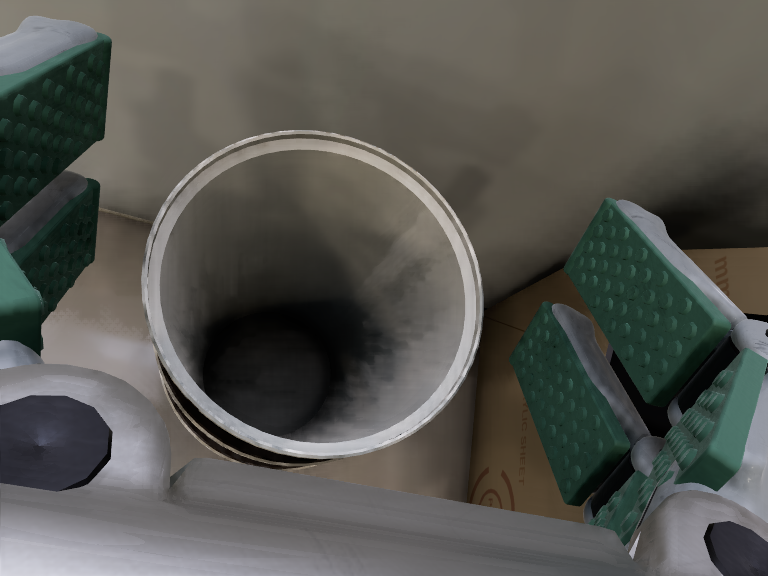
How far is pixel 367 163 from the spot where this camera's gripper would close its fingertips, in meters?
0.045

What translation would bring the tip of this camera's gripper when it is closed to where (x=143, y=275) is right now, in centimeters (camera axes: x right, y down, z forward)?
(-4.7, 0.9, 0.4)

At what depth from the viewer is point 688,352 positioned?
0.317 feet

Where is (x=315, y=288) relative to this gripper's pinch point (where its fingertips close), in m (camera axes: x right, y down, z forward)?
(-0.020, 0.012, 0.110)

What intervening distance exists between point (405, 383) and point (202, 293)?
0.255ft

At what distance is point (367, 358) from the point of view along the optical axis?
0.224m

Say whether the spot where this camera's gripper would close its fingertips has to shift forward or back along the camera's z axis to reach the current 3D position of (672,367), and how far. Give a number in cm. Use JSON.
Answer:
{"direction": "back", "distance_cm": 2.9}

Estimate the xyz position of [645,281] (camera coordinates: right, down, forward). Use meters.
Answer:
(0.050, -0.001, 0.110)

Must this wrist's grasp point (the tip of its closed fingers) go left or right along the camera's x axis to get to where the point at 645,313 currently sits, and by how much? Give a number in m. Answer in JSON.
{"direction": "right", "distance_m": 0.057}

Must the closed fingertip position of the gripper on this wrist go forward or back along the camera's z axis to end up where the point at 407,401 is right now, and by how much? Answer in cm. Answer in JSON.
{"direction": "forward", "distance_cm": 3.3}

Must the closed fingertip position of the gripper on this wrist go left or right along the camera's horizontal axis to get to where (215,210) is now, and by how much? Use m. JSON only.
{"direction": "left", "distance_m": 0.040}

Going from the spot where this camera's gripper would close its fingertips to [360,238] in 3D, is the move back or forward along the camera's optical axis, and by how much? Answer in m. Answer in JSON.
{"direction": "forward", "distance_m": 0.069}

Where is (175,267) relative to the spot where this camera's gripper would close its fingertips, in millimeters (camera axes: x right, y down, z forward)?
(-48, 6, 27)

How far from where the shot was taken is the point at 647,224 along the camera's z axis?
0.120 meters

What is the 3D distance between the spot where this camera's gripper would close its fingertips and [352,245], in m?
0.074

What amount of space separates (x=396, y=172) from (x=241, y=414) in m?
0.135

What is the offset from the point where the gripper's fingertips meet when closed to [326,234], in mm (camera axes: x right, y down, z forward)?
(-12, -7, 74)

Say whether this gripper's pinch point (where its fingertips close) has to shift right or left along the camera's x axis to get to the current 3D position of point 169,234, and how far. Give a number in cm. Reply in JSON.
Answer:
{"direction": "left", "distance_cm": 4.4}

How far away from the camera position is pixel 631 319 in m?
0.111

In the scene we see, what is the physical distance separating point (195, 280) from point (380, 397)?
70 millimetres
